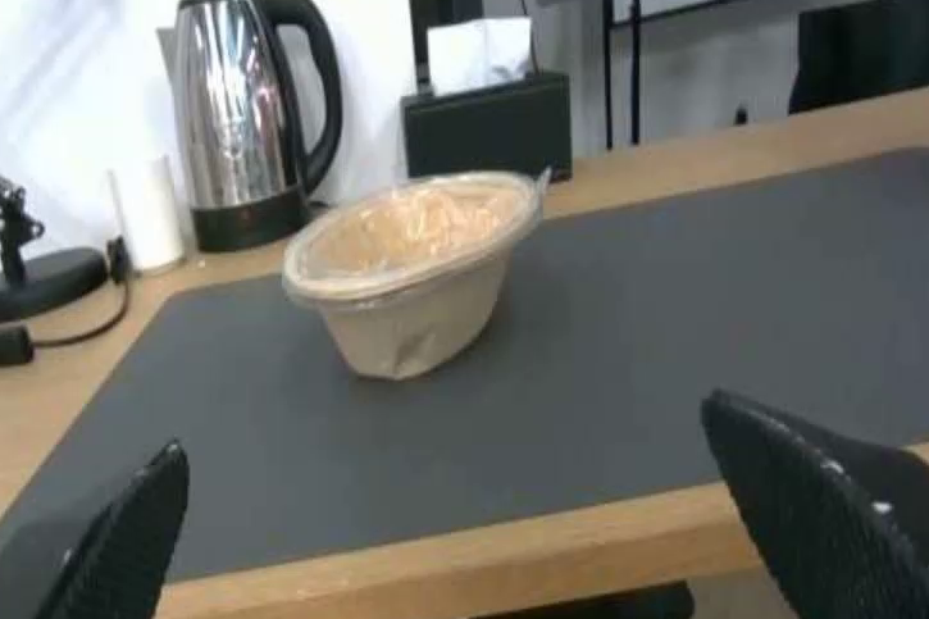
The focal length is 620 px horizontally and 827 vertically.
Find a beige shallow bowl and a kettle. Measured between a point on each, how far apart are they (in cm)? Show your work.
Beige shallow bowl: pixel (383, 285), depth ≈ 31.9 cm
Kettle: pixel (250, 172), depth ≈ 72.3 cm
Offset across the image ≈ 21.6 cm
Depth offset = 72.3 - 31.9 = 40.4 cm
Total distance = √(offset across the image² + depth offset²) = √(21.6² + 40.4²) = 45.8 cm
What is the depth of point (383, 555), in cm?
24.7
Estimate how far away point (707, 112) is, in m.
3.192
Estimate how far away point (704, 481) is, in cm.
24.9
